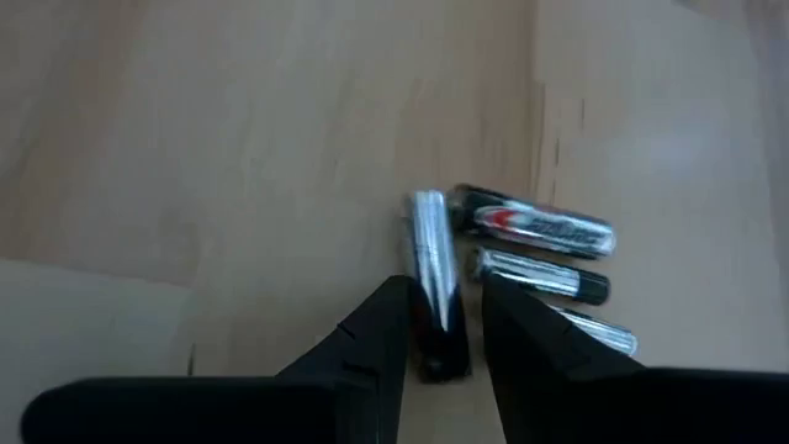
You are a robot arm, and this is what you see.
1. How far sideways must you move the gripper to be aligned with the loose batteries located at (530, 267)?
right 1.1 in
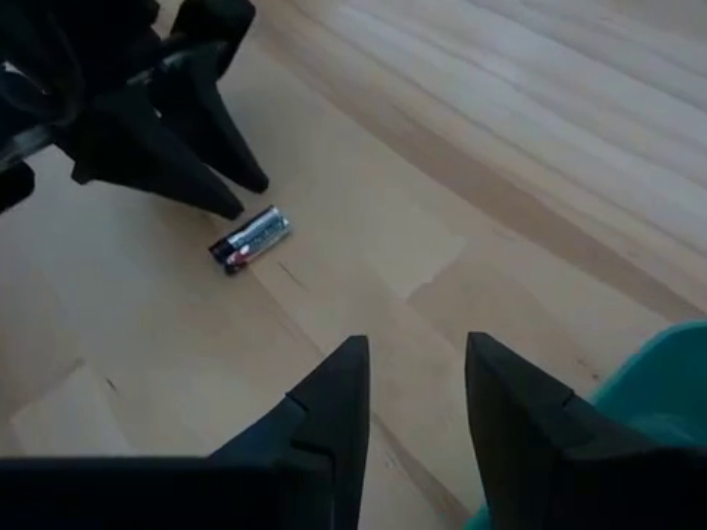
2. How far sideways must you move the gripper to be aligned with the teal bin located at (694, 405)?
right 4.3 in
